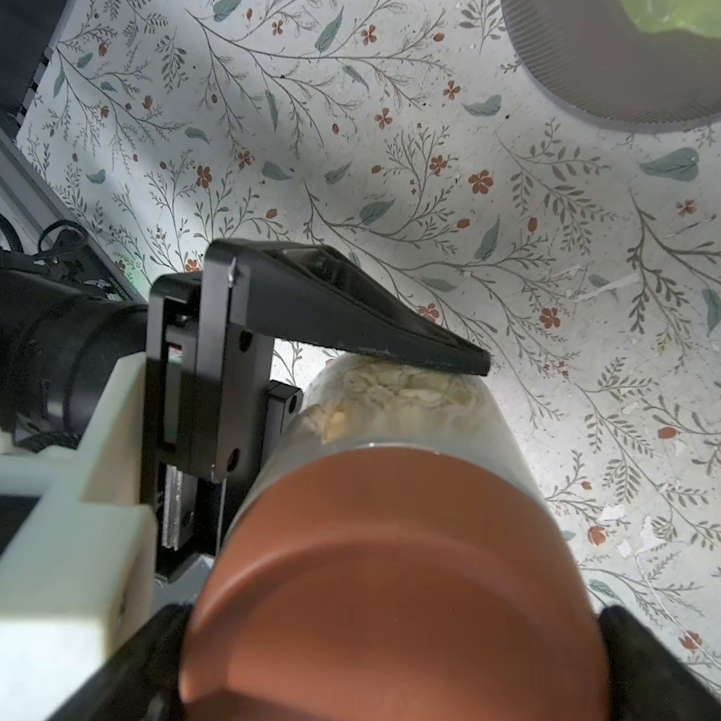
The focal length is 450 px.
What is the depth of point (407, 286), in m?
0.36
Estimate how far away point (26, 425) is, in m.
0.16
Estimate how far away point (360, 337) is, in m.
0.14
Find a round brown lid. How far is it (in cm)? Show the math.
Pixel: (393, 647)
Opposite edges: (193, 617), (593, 617)
Size in the image = 593 - 193 = 400 px
Physical size: about 7.0 cm
Depth = focal length * physical size / size in the image = 450 * 7.0 / 400 = 7.9 cm
